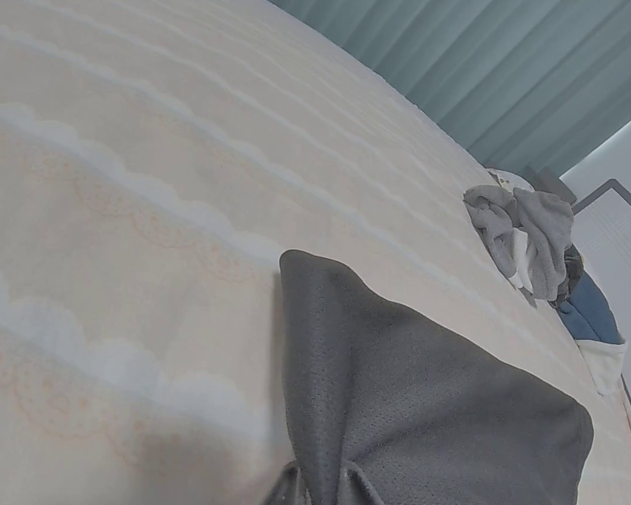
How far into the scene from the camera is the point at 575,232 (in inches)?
43.99

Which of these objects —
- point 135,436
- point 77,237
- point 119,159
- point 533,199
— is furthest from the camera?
point 533,199

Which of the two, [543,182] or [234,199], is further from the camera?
[543,182]

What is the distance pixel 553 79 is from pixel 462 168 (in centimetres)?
104.1

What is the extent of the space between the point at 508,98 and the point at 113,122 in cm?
164.6

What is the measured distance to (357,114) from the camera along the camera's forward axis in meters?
0.419

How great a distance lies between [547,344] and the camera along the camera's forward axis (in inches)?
13.33

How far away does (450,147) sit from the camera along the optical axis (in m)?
0.839

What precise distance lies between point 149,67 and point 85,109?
0.085 m

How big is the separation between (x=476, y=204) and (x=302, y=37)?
0.532 meters

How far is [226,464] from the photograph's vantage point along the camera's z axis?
0.250ft

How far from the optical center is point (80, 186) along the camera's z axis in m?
0.110

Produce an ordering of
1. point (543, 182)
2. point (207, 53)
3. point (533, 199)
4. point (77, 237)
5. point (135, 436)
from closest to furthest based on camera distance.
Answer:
1. point (135, 436)
2. point (77, 237)
3. point (207, 53)
4. point (533, 199)
5. point (543, 182)

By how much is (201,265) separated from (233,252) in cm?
1.8

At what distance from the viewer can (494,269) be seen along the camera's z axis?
353 millimetres

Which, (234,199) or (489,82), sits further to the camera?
(489,82)

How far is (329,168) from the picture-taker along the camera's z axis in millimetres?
244

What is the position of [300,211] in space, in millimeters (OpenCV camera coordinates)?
(-9, -24, 183)

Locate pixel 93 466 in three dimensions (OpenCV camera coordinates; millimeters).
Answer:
(-58, 52, 56)

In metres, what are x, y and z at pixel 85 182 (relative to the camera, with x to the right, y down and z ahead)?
(-0.096, -0.033, 0.112)

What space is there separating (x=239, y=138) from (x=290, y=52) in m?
0.357

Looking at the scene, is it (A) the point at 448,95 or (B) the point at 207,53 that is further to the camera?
(A) the point at 448,95

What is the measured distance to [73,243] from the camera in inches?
3.68
